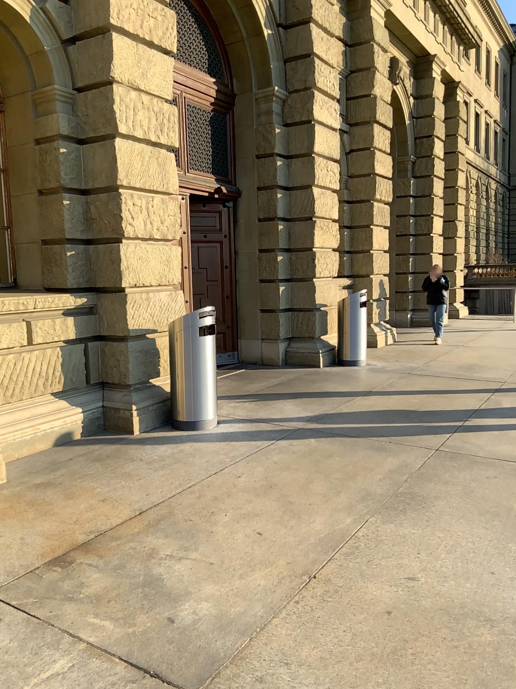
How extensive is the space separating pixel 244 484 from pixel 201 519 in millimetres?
669

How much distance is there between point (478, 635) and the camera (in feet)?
8.44

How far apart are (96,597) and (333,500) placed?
70.9 inches

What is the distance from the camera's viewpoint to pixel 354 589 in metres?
2.94

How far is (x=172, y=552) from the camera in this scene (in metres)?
3.37

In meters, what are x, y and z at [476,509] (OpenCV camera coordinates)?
(1.48, 1.16, 3.85)

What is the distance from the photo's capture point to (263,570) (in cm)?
314

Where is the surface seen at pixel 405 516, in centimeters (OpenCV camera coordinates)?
(98, 119, 377)

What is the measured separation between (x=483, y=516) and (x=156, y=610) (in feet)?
7.19

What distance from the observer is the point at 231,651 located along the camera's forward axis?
98.3 inches

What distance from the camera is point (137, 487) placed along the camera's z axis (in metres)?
4.41

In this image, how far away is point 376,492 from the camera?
4188 mm

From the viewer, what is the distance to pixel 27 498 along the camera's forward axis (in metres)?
4.17

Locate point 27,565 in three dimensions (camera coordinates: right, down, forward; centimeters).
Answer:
(-129, 128, 320)

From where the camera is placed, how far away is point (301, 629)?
2.63 m
